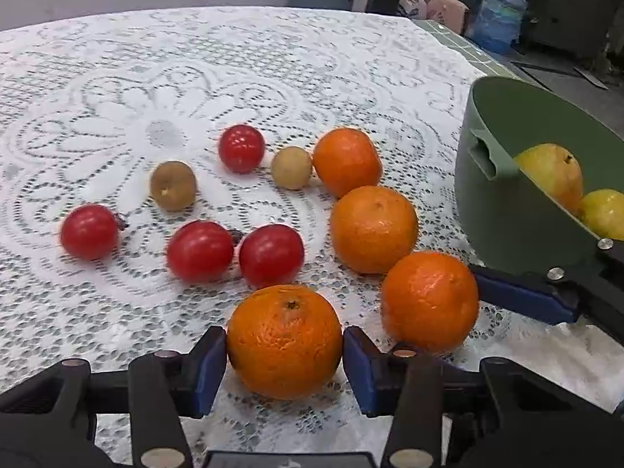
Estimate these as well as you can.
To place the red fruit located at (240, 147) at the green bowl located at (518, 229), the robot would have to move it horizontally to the right in the image.
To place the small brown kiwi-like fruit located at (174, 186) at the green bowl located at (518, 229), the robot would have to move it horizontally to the right in the image.
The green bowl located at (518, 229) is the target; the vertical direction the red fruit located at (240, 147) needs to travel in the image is down.
